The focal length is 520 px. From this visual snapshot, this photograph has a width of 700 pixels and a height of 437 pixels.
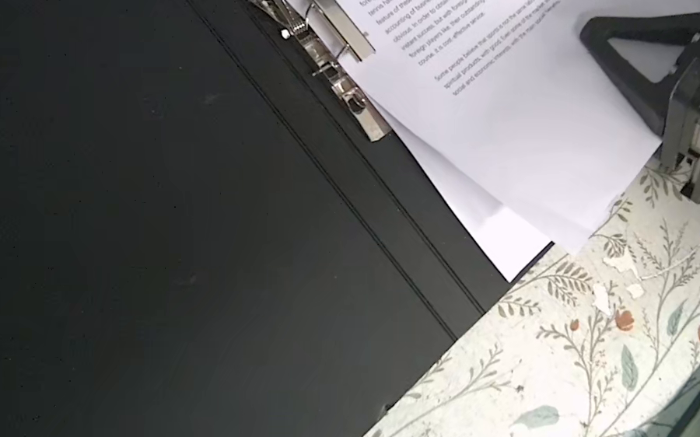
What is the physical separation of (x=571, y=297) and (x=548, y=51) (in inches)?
5.53

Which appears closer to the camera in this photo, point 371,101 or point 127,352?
point 127,352

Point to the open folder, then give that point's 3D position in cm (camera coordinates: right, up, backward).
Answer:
(69,148), at (-12.1, 3.0, -28.1)

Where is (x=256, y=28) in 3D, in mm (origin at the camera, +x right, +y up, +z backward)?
(-45, 93, -295)

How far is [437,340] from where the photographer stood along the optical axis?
271mm

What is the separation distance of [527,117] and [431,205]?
0.256 ft

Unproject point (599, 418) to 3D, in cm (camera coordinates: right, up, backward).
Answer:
(13.7, -10.5, -26.7)

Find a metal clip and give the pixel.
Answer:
(302, 10)

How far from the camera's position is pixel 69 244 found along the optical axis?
274 millimetres

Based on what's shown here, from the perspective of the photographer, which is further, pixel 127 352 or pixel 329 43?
pixel 329 43

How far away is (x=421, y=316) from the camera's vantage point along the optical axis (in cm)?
27.3

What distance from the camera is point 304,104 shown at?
11.36 inches

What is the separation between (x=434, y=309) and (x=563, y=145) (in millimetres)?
119

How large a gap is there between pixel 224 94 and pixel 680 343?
0.28 m

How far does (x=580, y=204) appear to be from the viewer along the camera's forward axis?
0.931 feet

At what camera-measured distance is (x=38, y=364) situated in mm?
266

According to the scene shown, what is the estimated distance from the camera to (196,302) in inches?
10.66

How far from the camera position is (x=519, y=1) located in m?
0.31

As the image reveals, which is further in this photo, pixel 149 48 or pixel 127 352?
pixel 149 48
